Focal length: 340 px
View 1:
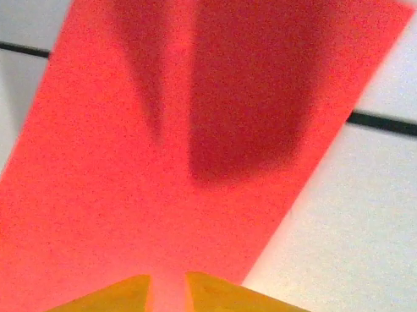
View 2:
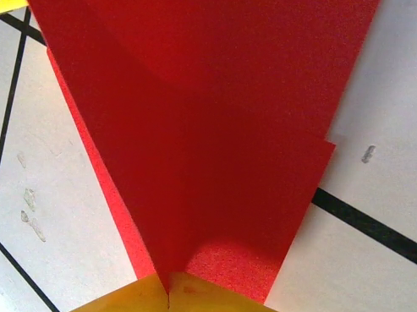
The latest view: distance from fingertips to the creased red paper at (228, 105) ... 53 millimetres.
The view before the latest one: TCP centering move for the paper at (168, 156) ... Right 1 millimetre / up 25 millimetres.
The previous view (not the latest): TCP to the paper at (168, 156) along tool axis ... 35 millimetres.
